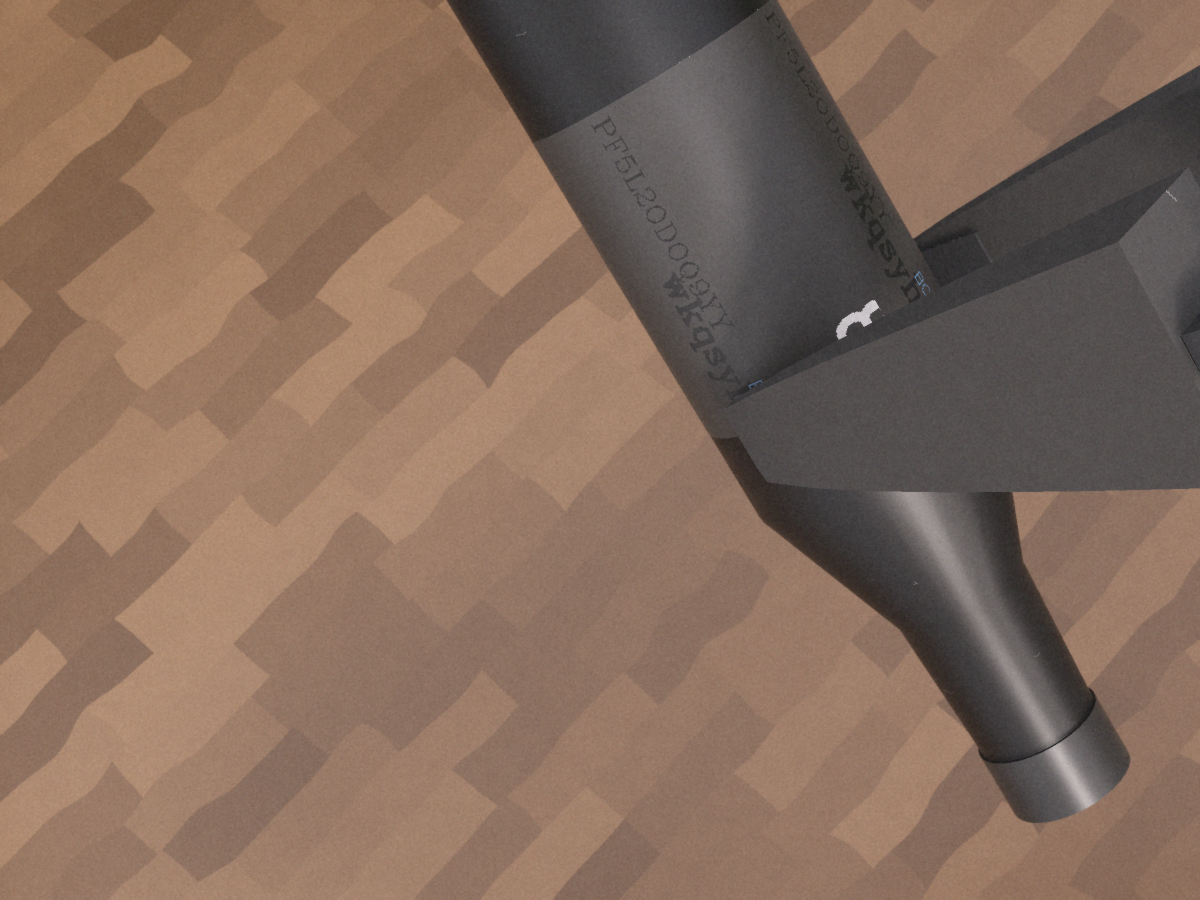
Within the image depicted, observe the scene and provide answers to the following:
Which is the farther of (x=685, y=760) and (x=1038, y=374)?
(x=685, y=760)

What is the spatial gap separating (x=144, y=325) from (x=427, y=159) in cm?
27.1

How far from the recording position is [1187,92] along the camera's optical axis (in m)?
0.405

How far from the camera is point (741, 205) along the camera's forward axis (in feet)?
1.374

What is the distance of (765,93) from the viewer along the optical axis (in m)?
0.419

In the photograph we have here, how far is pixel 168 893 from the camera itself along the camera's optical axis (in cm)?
152.1

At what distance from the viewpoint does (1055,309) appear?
0.342m

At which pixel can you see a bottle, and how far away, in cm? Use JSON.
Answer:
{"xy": [768, 283], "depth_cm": 42.3}

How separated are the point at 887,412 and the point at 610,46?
3.64 inches

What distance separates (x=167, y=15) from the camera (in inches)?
69.82

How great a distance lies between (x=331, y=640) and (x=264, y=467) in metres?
0.152

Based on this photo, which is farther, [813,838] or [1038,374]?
[813,838]

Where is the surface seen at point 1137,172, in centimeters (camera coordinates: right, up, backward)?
(10.9, 5.6, -42.1)

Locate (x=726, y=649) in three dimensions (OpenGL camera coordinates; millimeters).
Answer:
(97, -153, -1588)

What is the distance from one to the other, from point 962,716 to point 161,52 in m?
1.425

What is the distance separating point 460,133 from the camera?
5.700ft

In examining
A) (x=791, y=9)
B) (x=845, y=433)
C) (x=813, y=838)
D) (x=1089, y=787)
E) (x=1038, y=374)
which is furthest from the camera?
(x=791, y=9)

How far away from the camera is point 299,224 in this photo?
5.601ft
